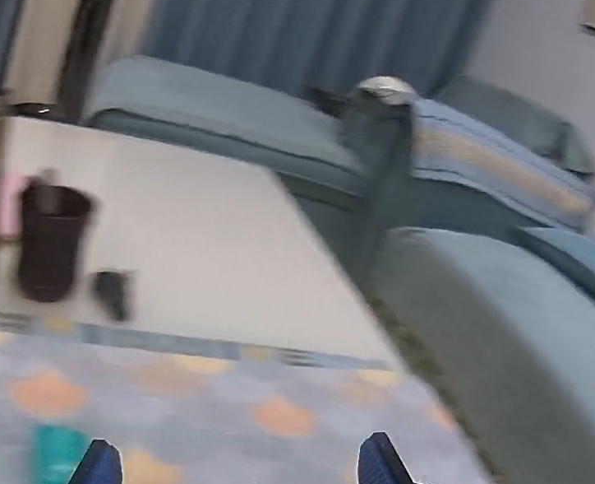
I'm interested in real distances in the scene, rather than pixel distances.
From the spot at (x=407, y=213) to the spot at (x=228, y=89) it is 0.81 metres.
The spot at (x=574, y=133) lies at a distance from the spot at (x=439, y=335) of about 1.20 metres.
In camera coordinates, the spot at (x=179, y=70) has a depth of 1.71 metres.
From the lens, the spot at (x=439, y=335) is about 0.95 metres away.
